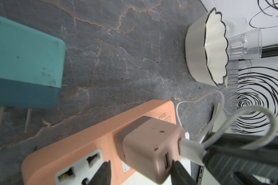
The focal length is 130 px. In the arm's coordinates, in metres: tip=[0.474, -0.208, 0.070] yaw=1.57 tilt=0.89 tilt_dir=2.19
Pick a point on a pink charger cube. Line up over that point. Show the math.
Pink charger cube: at (152, 146)
Where the gripper would land: (139, 166)
Offset right in the image ≈ 0.002 m
Offset up in the image ≈ 0.015 m
Image right, in the arm's axes = (cos(yaw), sin(yaw)) = (cos(1.57), sin(1.57)) = (0.001, 1.000)
Image up, in the arm's axes = (-sin(yaw), cos(yaw)) = (-1.000, 0.001)
Move = offset right × image right + offset up × image up = 0.002 × (0.001, 1.000) + 0.015 × (-1.000, 0.001) = (-0.015, 0.002) m
New position = tip + move = (0.474, -0.208) + (-0.015, 0.002) = (0.459, -0.206) m
Length of the move = √((-0.015)² + 0.002²) = 0.015 m
Already lined up (within 0.02 m)? 0.015 < 0.02, so yes
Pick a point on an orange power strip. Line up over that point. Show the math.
Orange power strip: at (74, 146)
Where the gripper would land: (139, 166)
Offset right in the image ≈ -0.032 m
Offset up in the image ≈ 0.012 m
Image right, in the arm's axes = (cos(yaw), sin(yaw)) = (cos(1.57), sin(1.57)) = (0.001, 1.000)
Image up, in the arm's axes = (-sin(yaw), cos(yaw)) = (-1.000, 0.001)
Move = offset right × image right + offset up × image up = -0.032 × (0.001, 1.000) + 0.012 × (-1.000, 0.001) = (-0.012, -0.032) m
New position = tip + move = (0.474, -0.208) + (-0.012, -0.032) = (0.462, -0.240) m
Length of the move = √((-0.012)² + (-0.032)²) = 0.034 m
Already lined up (within 0.02 m)? 0.034 ≥ 0.02, so no
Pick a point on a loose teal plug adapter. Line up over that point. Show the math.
Loose teal plug adapter: at (16, 53)
Where the gripper would land: (139, 166)
Offset right in the image ≈ -0.063 m
Offset up in the image ≈ 0.071 m
Image right, in the arm's axes = (cos(yaw), sin(yaw)) = (cos(1.57), sin(1.57)) = (0.001, 1.000)
Image up, in the arm's axes = (-sin(yaw), cos(yaw)) = (-1.000, 0.001)
Move = offset right × image right + offset up × image up = -0.063 × (0.001, 1.000) + 0.071 × (-1.000, 0.001) = (-0.071, -0.063) m
New position = tip + move = (0.474, -0.208) + (-0.071, -0.063) = (0.403, -0.271) m
Length of the move = √((-0.071)² + (-0.063)²) = 0.095 m
Already lined up (within 0.02 m)? 0.095 ≥ 0.02, so no
